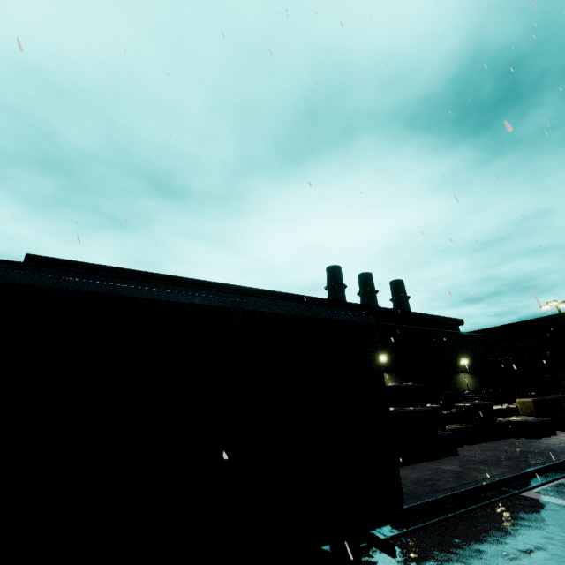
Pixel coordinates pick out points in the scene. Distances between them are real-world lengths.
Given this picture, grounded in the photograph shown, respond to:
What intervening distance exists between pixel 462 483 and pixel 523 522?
1953mm

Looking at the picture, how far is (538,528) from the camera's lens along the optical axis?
5.95m

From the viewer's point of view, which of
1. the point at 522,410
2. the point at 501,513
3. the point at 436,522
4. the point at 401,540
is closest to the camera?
the point at 401,540

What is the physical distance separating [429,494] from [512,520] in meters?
1.66

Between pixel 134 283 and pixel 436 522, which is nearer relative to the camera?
pixel 134 283

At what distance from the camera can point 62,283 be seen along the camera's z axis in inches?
114

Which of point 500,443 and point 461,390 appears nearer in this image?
point 500,443

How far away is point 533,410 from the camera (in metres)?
17.6

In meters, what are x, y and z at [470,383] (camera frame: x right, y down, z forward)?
(13.15, 7.08, 19.80)

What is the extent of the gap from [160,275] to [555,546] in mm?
20315

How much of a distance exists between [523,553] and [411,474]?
4.33 metres

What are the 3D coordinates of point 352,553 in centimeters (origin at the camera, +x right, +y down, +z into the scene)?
(87, 336, 349)

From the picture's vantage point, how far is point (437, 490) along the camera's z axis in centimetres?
762

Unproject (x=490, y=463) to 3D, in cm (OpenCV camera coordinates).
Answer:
(746, 651, 1014)

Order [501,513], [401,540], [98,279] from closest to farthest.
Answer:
1. [98,279]
2. [401,540]
3. [501,513]

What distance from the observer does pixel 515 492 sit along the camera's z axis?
786 cm

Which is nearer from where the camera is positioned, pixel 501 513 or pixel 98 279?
pixel 98 279

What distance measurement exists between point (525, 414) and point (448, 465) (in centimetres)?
1240

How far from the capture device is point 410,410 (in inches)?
449

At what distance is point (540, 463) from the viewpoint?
992cm

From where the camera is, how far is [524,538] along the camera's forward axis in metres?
5.55

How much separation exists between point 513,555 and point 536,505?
3.22 m

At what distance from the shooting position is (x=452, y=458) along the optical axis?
36.5 ft
